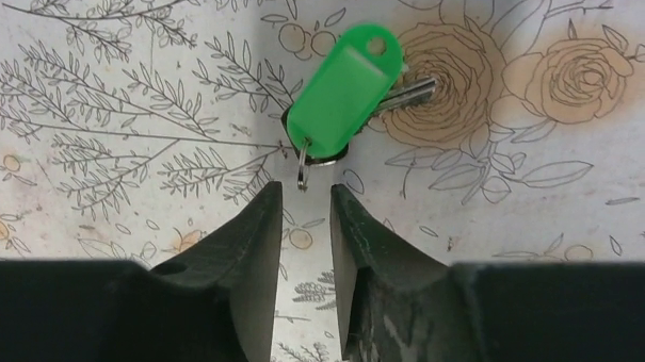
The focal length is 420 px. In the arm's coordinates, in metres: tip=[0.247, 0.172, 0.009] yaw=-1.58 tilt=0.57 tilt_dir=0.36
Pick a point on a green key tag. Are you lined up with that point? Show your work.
Green key tag: pixel (354, 78)
Going straight down, the gripper lands at: (308, 188)
Error right in the image ≈ 0.016 m
Error up in the image ≈ 0.042 m
Image right, in the arm's axes = (cos(yaw), sin(yaw)) = (cos(-1.58), sin(-1.58)) = (-0.009, -1.000)
Image up, in the arm's axes = (-sin(yaw), cos(yaw)) = (1.000, -0.009)
Move = error right × image right + error up × image up = 0.016 × (-0.009, -1.000) + 0.042 × (1.000, -0.009) = (0.042, -0.016) m
New position = tip + move = (0.247, 0.172) + (0.042, -0.016) = (0.289, 0.156) m
Length of the move = √(0.042² + (-0.016)²) = 0.045 m
Lined up (within 0.02 m)? 0.045 ≥ 0.02, so no
